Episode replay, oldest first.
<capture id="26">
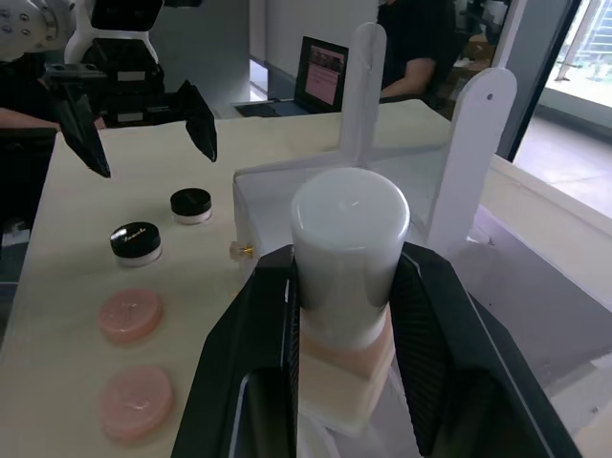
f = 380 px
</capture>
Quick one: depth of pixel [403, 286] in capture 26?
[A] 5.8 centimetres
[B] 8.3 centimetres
B
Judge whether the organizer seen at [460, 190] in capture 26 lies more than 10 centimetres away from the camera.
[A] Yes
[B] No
A
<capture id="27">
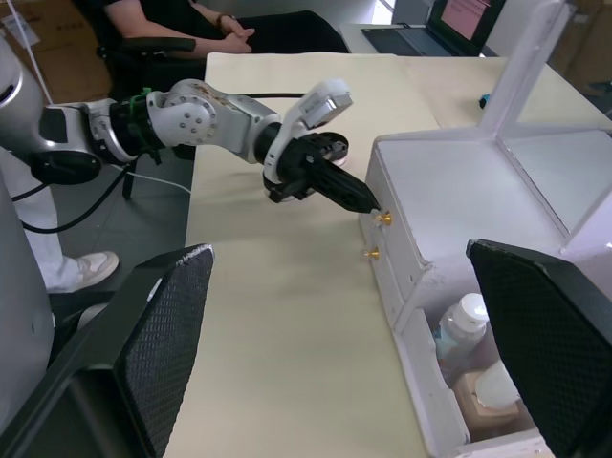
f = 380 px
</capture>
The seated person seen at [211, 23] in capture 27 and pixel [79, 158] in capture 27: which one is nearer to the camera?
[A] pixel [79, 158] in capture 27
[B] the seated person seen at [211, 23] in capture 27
A
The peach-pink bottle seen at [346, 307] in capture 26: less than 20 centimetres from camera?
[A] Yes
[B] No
A
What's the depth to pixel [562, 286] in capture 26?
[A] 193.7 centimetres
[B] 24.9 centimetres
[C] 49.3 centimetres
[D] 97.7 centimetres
B
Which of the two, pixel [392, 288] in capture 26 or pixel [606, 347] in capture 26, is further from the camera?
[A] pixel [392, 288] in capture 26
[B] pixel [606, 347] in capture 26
B
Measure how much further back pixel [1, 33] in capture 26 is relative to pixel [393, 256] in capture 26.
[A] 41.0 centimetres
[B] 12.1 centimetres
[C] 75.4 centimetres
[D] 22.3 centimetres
D
